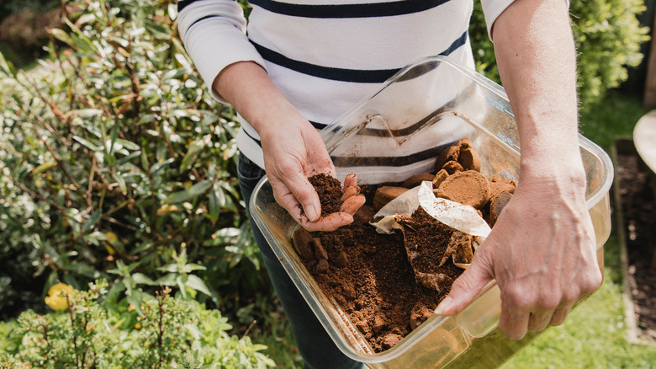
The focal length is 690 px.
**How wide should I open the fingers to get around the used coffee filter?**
10.5 centimeters

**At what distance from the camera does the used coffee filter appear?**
75.9 centimeters

